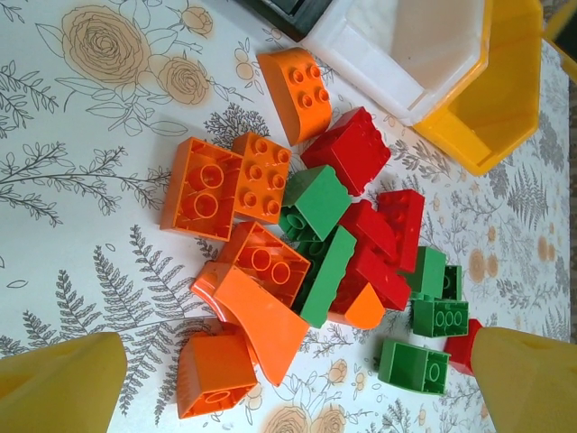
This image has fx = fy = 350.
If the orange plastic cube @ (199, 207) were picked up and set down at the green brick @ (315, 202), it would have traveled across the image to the right.
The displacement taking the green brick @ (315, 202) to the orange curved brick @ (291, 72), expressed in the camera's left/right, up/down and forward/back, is 1.5 centimeters to the left, 8.3 centimeters up and 0.7 centimeters forward.
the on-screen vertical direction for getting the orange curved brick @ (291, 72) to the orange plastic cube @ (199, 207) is down
